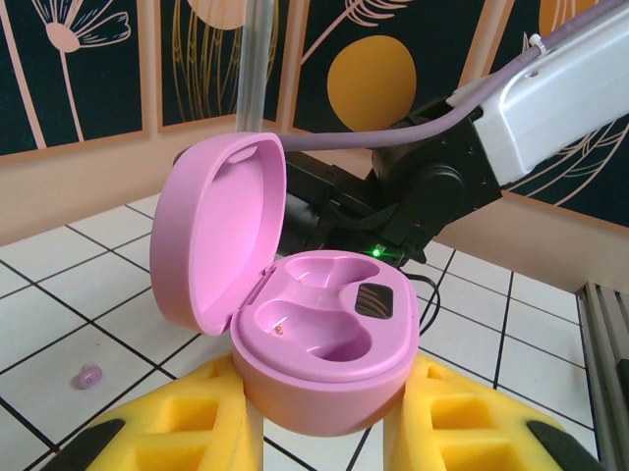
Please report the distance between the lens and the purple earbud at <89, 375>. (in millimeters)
345 mm
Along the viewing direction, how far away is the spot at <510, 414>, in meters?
0.065 m
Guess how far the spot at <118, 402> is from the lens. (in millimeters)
337 mm
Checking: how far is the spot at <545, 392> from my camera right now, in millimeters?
432 mm
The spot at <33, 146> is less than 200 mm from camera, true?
no
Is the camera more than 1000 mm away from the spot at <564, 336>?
no
